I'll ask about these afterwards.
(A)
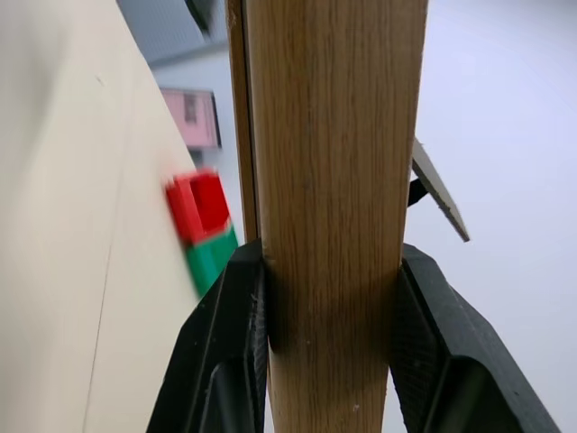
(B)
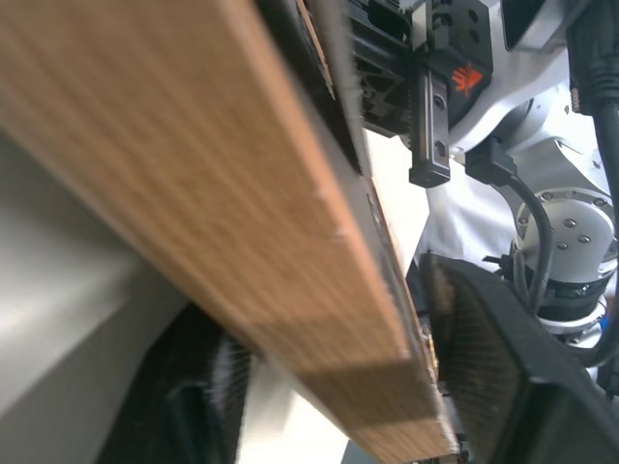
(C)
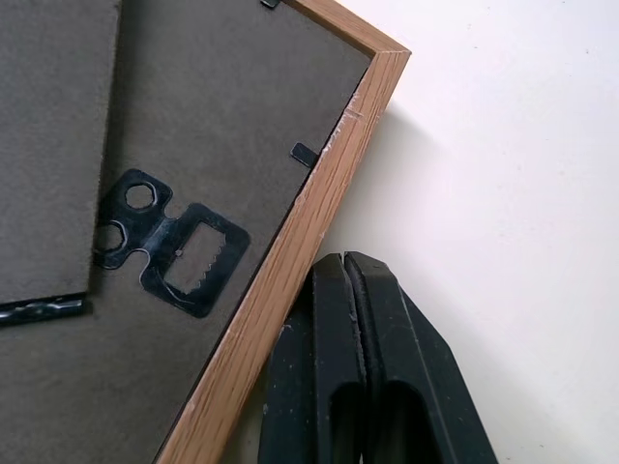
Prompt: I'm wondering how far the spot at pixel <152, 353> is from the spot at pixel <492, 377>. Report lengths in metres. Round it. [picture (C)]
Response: 0.09 m

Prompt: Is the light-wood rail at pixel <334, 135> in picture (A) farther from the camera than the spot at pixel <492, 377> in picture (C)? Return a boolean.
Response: false

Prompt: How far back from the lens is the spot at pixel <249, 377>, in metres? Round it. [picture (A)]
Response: 0.06 m

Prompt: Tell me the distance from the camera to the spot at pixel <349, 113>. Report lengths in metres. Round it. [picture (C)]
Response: 0.10 m

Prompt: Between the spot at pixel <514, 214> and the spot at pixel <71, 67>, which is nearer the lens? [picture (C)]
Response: the spot at pixel <71, 67>

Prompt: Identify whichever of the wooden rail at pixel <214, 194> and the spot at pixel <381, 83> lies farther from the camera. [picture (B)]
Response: the spot at pixel <381, 83>

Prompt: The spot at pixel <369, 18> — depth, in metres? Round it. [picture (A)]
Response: 0.06 m

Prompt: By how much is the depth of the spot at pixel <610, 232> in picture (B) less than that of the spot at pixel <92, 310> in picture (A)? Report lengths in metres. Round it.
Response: 0.05 m

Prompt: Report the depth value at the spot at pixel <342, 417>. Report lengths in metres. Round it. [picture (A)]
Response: 0.09 m

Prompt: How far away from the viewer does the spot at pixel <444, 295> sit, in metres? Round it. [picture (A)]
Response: 0.07 m

